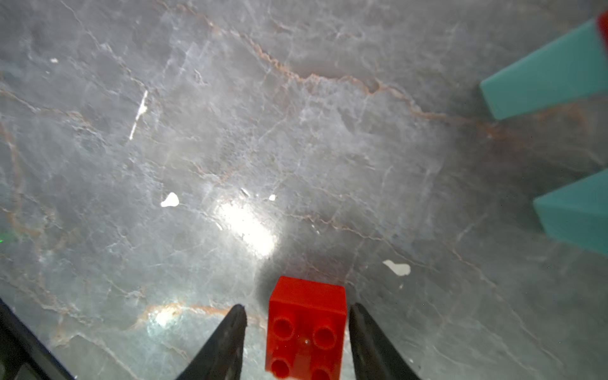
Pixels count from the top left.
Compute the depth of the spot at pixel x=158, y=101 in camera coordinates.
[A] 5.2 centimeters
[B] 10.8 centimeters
B
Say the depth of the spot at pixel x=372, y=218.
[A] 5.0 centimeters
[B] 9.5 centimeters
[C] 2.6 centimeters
B
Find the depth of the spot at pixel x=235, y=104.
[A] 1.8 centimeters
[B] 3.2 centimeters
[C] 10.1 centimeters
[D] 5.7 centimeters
C
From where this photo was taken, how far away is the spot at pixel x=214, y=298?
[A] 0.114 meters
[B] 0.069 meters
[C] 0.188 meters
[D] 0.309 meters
A
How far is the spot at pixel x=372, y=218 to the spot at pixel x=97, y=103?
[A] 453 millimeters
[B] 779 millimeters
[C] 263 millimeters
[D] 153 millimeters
D
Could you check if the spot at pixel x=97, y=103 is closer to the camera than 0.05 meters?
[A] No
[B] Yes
A
